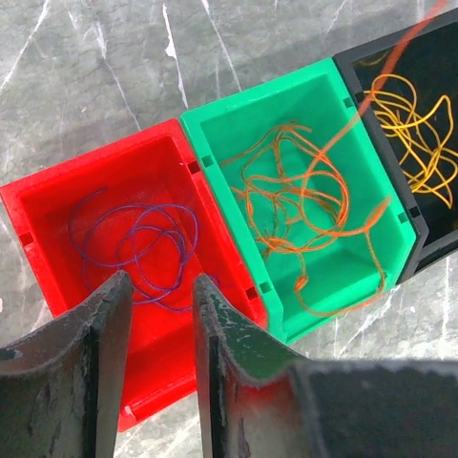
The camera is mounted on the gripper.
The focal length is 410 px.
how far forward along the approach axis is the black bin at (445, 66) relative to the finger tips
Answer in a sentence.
For the fingertips to be even with the black bin, the arm must advance 23.4 cm.
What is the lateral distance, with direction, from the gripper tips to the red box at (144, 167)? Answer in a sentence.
The horizontal offset in the image from the tool tip to the red box at (144, 167) is 2.1 cm left.
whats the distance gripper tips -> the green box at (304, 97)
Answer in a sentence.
Right now, the green box at (304, 97) is 22.3 cm from the gripper tips.
